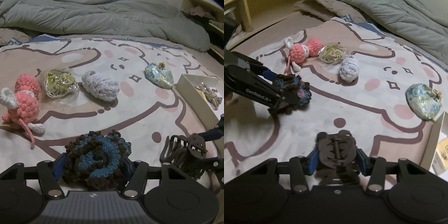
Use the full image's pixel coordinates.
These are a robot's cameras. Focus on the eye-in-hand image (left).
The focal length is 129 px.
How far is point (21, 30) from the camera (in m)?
0.40
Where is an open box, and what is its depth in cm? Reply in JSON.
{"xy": [196, 96], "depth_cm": 23.6}
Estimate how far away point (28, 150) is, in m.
0.17
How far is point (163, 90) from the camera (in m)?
0.28
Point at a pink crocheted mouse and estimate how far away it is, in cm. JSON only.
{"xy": [22, 101], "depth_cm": 16.4}
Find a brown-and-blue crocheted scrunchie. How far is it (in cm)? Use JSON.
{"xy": [96, 160], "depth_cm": 13.0}
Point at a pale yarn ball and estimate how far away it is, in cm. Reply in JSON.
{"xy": [101, 86], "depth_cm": 22.4}
